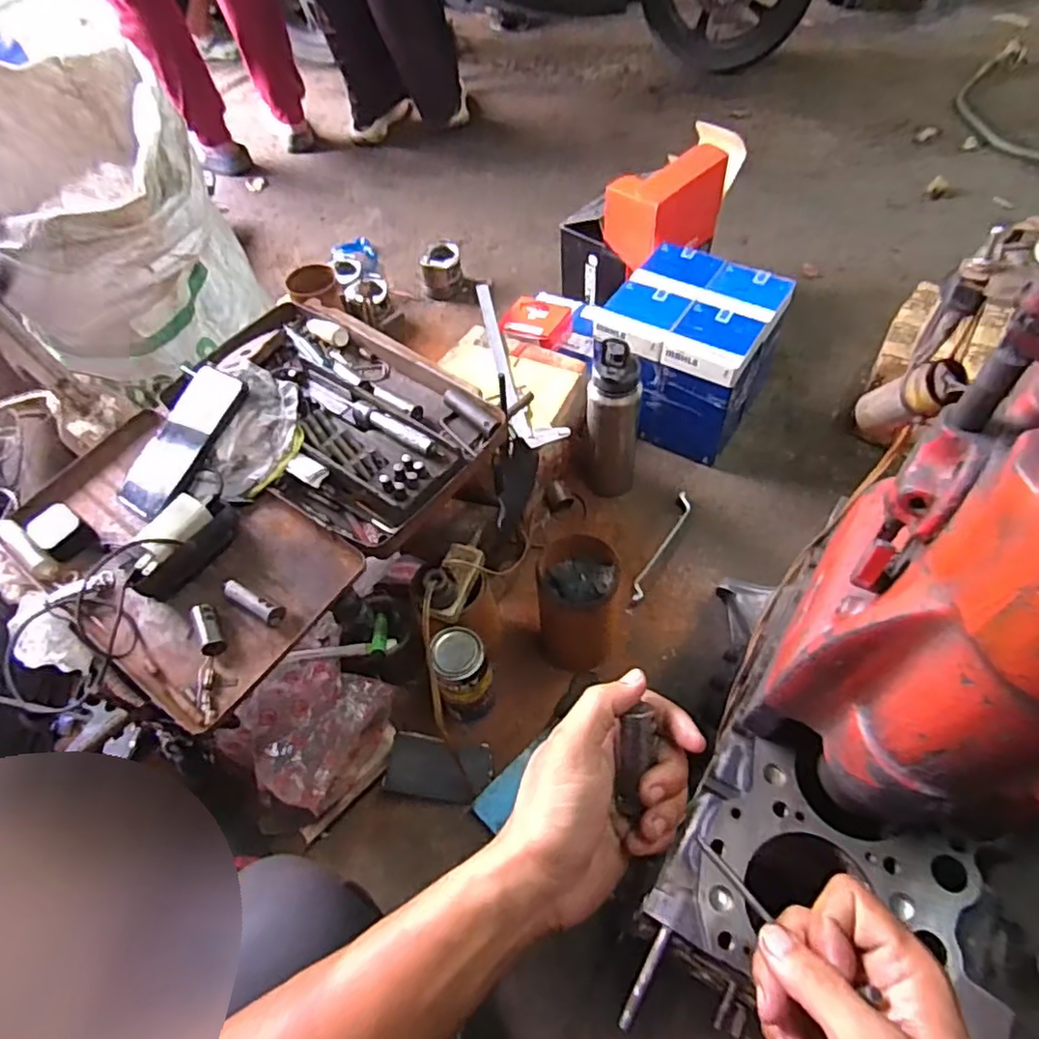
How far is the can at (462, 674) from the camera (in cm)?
81.7
